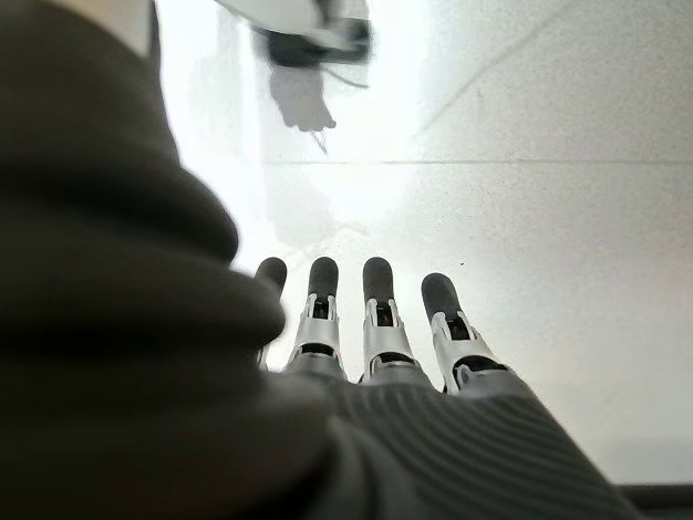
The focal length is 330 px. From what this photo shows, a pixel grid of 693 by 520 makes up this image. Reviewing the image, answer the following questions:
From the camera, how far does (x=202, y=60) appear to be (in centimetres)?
51.3

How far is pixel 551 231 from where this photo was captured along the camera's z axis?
0.617 metres

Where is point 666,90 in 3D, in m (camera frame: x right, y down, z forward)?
(0.486, -0.259, 0.530)

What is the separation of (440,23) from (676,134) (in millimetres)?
419

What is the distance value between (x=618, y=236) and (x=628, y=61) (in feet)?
0.922

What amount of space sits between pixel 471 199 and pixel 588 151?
19.3 centimetres

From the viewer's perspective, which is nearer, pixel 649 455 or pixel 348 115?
pixel 348 115

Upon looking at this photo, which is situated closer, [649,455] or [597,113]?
[597,113]

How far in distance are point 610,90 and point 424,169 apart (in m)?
0.293

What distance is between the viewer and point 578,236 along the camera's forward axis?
0.621 metres

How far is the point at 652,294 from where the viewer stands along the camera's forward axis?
2.172ft

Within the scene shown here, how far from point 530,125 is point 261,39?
446 millimetres

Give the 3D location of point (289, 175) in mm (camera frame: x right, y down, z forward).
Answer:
(-99, -146, 562)

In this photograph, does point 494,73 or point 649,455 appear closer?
point 494,73

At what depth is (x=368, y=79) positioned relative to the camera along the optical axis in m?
0.524

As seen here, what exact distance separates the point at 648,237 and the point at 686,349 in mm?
281

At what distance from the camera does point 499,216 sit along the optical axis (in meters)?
0.605

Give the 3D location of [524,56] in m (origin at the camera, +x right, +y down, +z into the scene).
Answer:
(0.264, -0.304, 0.517)

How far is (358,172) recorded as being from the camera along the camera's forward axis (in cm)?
56.6

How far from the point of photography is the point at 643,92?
0.532 meters

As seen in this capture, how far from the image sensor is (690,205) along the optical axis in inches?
23.69
